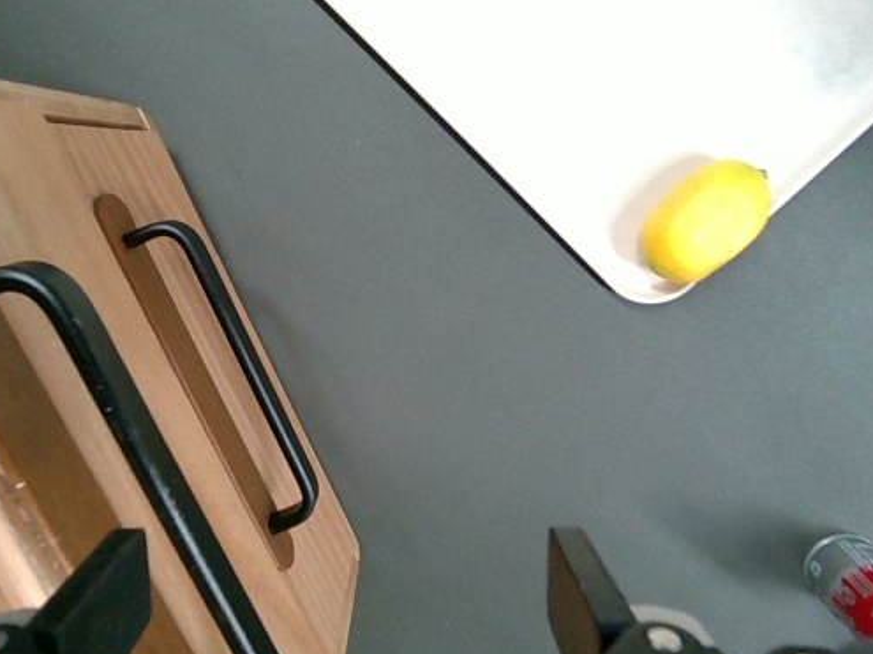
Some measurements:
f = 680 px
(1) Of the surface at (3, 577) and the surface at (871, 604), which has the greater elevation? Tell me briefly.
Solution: It's the surface at (3, 577).
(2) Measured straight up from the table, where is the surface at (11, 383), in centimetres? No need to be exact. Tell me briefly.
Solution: It's 27 centimetres up.
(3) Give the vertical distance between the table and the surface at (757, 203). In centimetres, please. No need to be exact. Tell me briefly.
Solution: Its height is 4 centimetres.
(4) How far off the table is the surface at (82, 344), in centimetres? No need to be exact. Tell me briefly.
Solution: Its height is 28 centimetres.
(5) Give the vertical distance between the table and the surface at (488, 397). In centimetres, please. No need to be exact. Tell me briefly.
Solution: Its height is 0 centimetres.
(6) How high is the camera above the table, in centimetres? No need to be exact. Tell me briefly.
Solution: The camera is at 44 centimetres.
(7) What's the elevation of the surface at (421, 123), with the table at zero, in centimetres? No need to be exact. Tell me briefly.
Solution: Its height is 0 centimetres.
